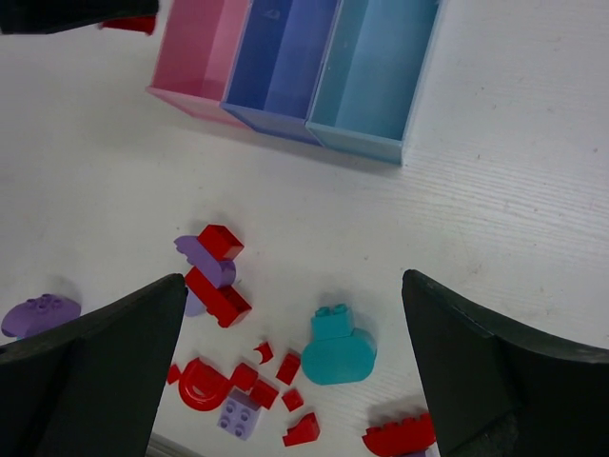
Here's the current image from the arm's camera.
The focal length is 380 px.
Input: The pink bin at [204, 29] never gets reached by a sideways scan starting at the image centre if the scan goes which way, left or right?
Output: Right.
Input: If I poke the pink bin at [204, 29] on its left side, will it slide toward the centre of the photo?
Output: Yes.
